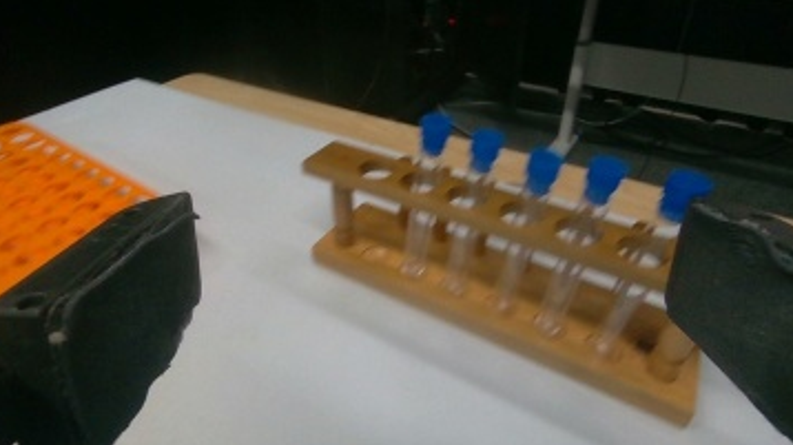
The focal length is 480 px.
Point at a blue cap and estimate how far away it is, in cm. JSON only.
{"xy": [687, 184], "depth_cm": 20.2}
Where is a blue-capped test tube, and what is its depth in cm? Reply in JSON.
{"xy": [437, 122], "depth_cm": 25.6}
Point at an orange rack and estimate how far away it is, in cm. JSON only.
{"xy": [16, 193], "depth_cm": 34.6}
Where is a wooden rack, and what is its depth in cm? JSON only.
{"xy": [647, 373], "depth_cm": 25.1}
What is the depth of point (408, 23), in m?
1.65
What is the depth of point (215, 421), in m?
0.25
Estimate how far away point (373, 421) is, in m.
0.25
